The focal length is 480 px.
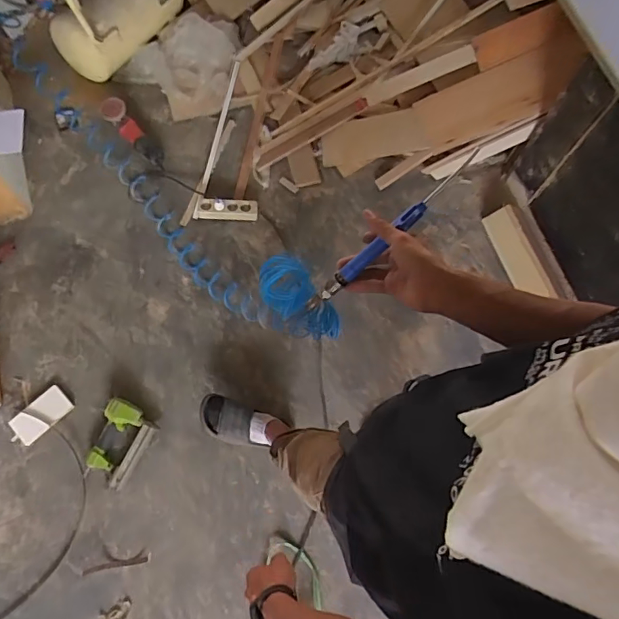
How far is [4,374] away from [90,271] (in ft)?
1.319

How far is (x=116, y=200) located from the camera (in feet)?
5.875

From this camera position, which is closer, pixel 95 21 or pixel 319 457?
pixel 319 457

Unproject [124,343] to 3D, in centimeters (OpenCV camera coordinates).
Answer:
(-57.9, 10.7, 150.9)

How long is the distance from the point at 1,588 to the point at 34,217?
1.117 m

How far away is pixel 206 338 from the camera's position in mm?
1490

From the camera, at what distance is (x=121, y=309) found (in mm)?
1578

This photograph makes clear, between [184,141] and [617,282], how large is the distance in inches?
58.49

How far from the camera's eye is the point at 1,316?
152.4 cm

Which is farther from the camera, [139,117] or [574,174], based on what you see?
[139,117]

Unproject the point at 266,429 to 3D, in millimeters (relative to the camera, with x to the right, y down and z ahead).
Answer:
(-116, 325, 1303)

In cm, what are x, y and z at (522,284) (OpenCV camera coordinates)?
(73.8, -8.6, 166.6)

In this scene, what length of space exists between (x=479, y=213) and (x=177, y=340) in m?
1.161

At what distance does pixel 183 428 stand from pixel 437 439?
1155mm

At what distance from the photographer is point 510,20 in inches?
62.07

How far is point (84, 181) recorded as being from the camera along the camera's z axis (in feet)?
5.756

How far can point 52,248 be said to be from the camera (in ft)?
5.227

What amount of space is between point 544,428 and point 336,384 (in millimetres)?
1314

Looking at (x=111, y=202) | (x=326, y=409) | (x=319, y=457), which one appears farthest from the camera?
(x=111, y=202)

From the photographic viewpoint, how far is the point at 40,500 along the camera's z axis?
1.362 metres

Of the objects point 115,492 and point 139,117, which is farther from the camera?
point 139,117

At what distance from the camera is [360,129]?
1.806 meters

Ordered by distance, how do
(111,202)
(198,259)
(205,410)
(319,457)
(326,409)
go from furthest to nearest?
(111,202)
(198,259)
(326,409)
(205,410)
(319,457)
